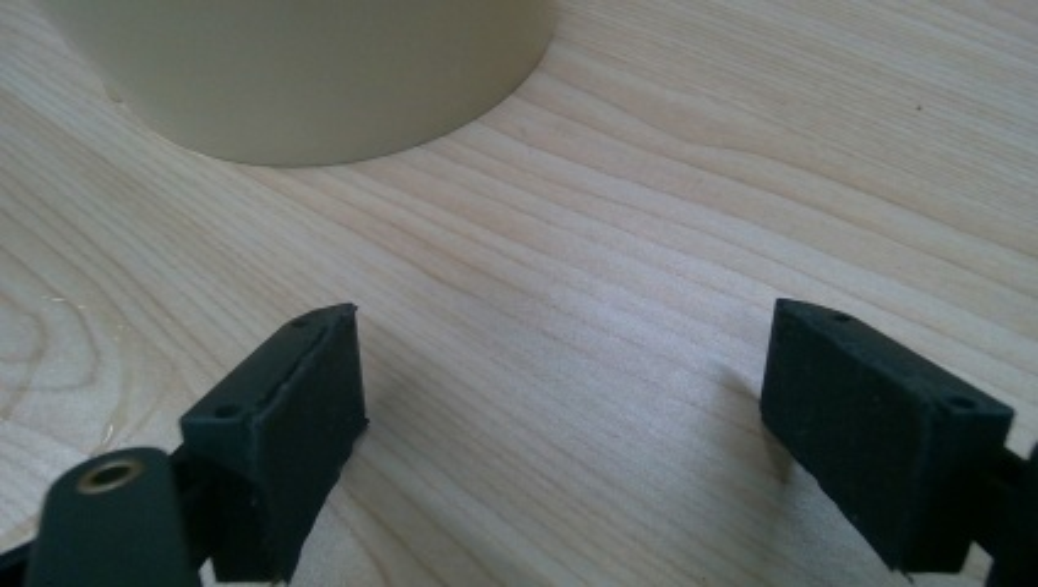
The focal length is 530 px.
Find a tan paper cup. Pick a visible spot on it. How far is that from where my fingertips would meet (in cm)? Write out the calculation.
Where the fingertips would meet: pixel (560, 324), depth ~ 11.2 cm
Tan paper cup: pixel (275, 81), depth ~ 10.7 cm
Ahead = object depth - fingertip depth = 10.7 - 11.2 = -0.5 cm
Right of the fingertips ~ -5.8 cm
Down from the fingertips ~ -4.9 cm
Total distance = sqrt(ahead**2 + right**2 + down**2) = sqrt((-0.5)**2 + (-5.8)**2 + (-4.9)**2) = 7.6 cm
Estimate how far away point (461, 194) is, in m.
0.127
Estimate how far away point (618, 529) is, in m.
0.092
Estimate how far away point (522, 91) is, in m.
0.144
